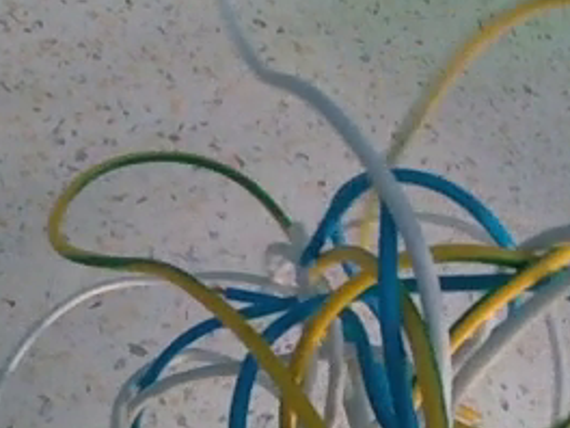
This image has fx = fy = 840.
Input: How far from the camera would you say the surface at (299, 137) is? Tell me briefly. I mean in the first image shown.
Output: Depth: 27.1 cm.
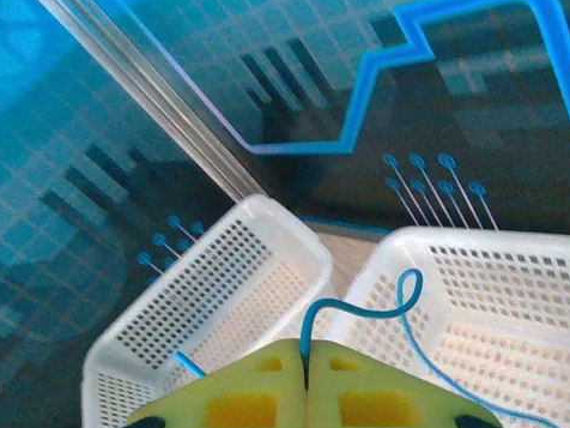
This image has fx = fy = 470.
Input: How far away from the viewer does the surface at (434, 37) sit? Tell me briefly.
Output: 35.7 cm from the camera.
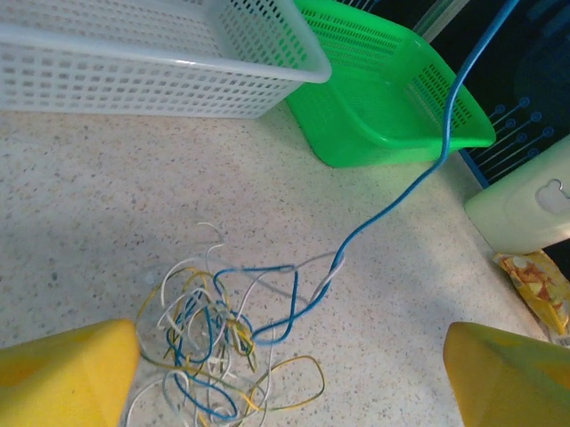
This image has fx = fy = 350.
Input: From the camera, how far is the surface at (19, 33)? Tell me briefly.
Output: Approximately 19.8 cm.
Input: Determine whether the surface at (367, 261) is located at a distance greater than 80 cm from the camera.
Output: no
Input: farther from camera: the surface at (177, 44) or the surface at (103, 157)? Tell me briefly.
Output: The farther one is the surface at (177, 44).
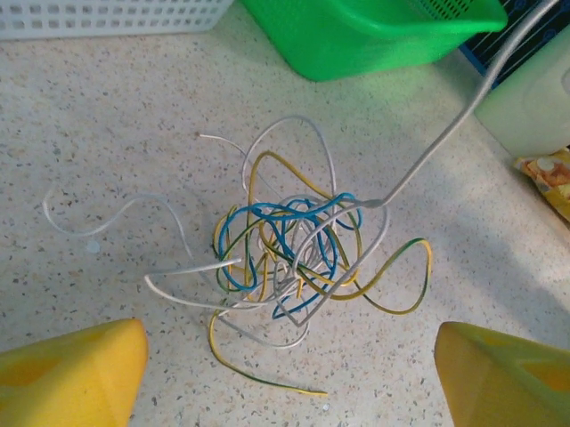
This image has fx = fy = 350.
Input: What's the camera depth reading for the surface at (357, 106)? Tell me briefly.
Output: The surface at (357, 106) sits about 38.8 cm away.
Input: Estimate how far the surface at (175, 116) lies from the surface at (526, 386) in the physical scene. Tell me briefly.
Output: They're about 27.3 cm apart.
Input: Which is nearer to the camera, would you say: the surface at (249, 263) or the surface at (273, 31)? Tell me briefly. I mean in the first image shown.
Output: It looks like the surface at (249, 263) is nearer.
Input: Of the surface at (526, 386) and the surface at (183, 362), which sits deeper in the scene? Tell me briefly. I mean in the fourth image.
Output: Farther: the surface at (183, 362)
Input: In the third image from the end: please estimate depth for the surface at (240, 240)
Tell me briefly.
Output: About 71.4 cm from the camera.
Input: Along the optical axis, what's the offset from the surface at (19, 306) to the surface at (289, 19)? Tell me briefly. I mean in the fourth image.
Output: The surface at (289, 19) is farther by 15.0 cm.
